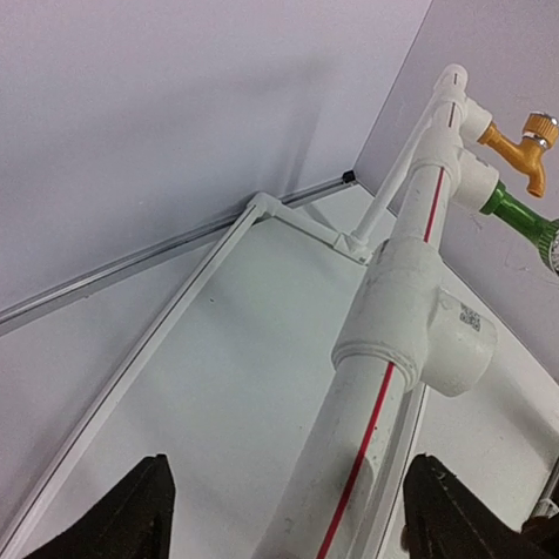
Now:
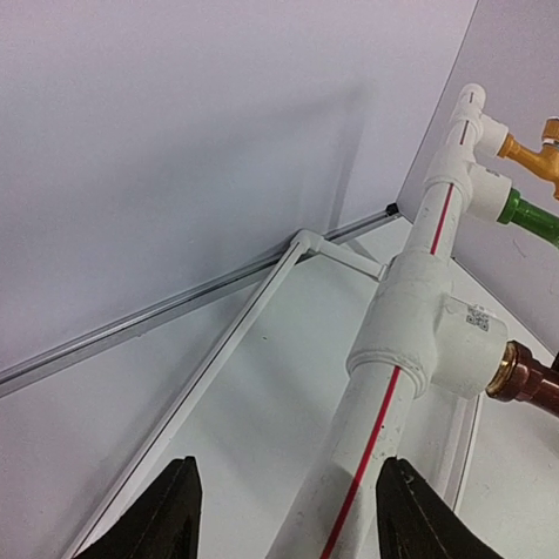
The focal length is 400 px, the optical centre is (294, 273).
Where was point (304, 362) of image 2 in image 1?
[255, 326]
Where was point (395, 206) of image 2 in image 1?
[351, 173]
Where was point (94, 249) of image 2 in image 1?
[44, 206]
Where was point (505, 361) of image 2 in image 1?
moved
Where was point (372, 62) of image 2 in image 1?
[338, 26]
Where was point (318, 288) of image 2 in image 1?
[272, 252]
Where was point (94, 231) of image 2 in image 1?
[44, 188]
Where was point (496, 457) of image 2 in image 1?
[448, 429]
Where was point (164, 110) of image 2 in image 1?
[119, 64]
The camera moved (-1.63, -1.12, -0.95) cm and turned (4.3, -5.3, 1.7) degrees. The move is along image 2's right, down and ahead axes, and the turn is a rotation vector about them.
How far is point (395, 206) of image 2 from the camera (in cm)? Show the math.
In image 1: (351, 173)
Lens distortion: small
With the camera's turn undone = (351, 173) rotated by (-4.3, 5.3, -1.7) degrees = (386, 201)
Disparity in x = 386 - 395 = -9 px, too small to triangulate
Depth: about 97.6 cm
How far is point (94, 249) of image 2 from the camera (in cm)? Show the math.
In image 1: (44, 206)
Lens distortion: too large to triangulate
Depth: about 47.6 cm
